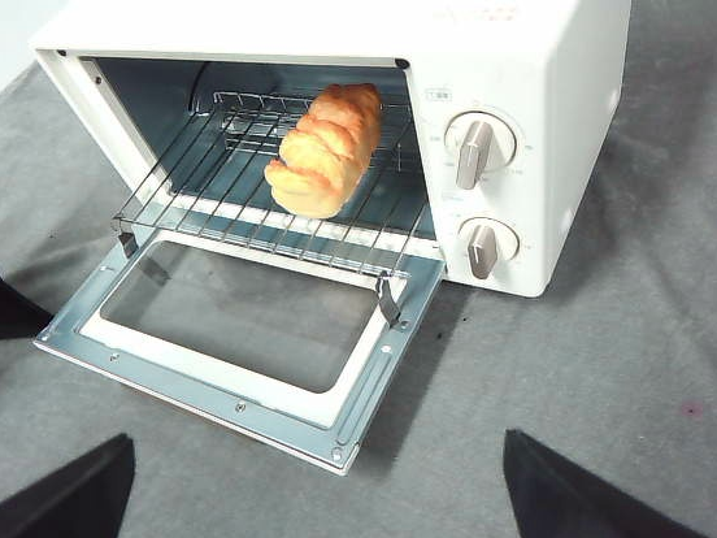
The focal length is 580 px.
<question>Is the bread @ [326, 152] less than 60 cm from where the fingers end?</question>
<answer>yes</answer>
